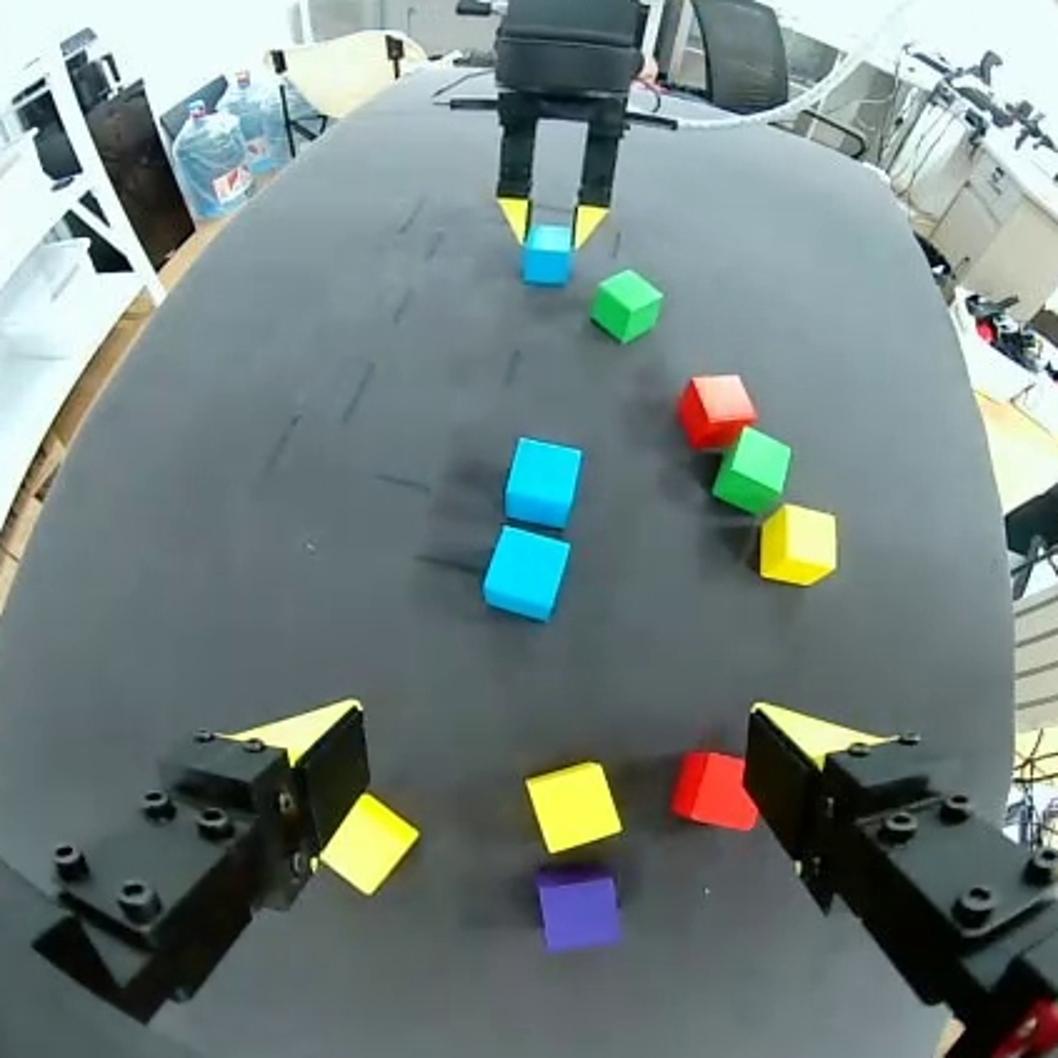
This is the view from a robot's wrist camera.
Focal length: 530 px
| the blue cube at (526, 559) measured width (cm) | 3 |
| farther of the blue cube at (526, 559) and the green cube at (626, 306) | green cube |
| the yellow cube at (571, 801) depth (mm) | 186 |
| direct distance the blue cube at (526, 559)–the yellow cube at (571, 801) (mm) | 104 |
